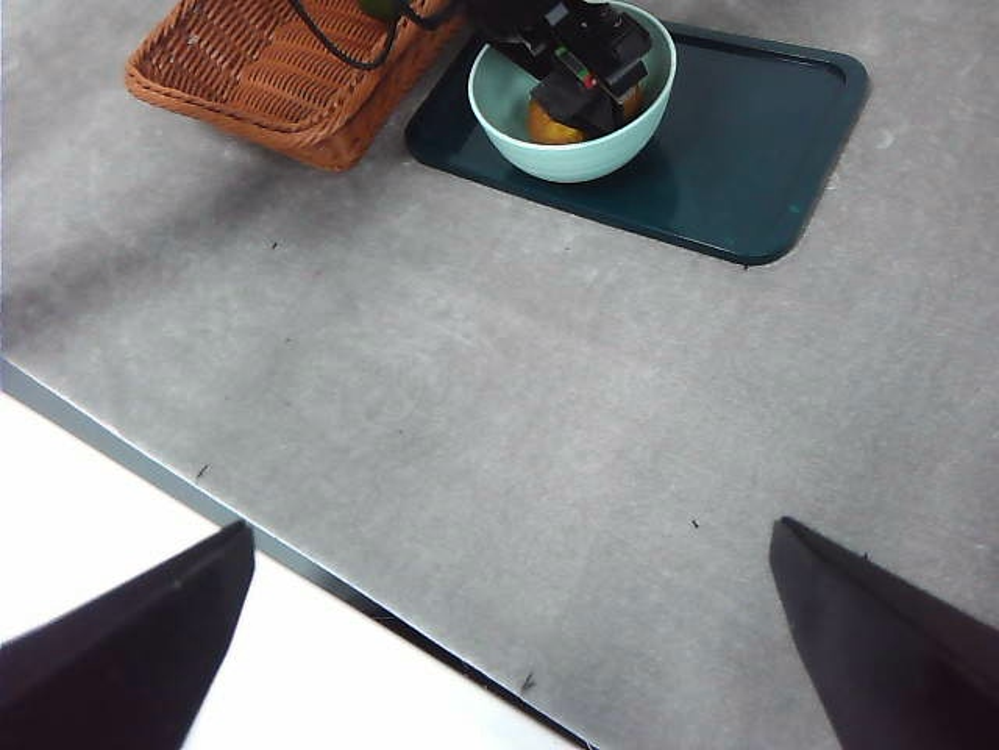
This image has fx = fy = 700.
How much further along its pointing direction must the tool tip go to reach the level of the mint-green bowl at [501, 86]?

36.1 centimetres.

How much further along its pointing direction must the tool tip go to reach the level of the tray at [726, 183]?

32.6 centimetres.

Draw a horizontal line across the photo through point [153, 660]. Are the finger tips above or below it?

Above.

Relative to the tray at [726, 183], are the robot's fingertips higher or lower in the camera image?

Lower.

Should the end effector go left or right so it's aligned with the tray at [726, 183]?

Right.

